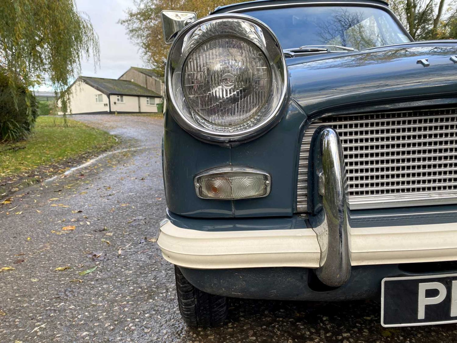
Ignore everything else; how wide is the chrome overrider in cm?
6.4 centimeters
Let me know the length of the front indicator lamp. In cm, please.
15.3 centimeters
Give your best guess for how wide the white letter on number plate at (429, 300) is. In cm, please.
4.7 centimeters
